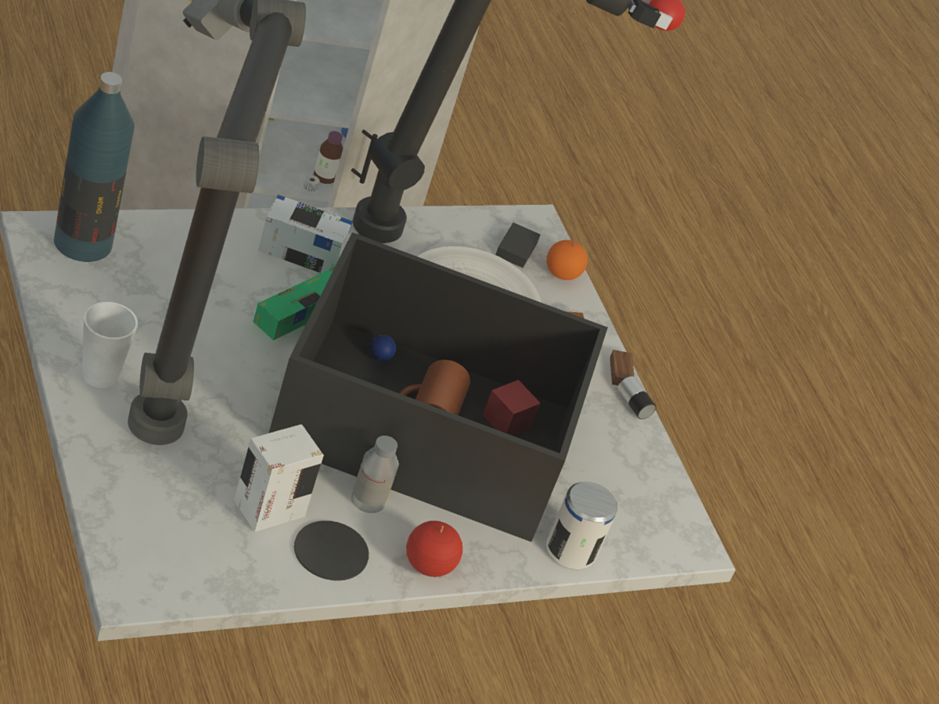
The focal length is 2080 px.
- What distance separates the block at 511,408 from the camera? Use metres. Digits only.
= 3.04
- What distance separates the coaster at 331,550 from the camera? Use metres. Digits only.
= 2.82
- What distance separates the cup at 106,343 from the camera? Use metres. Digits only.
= 2.87
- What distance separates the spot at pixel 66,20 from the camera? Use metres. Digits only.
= 5.00
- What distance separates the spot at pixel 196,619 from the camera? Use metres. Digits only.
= 2.69
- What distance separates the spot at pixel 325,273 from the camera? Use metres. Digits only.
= 3.18
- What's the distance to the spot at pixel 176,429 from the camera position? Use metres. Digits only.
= 2.88
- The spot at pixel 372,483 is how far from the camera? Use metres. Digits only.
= 2.86
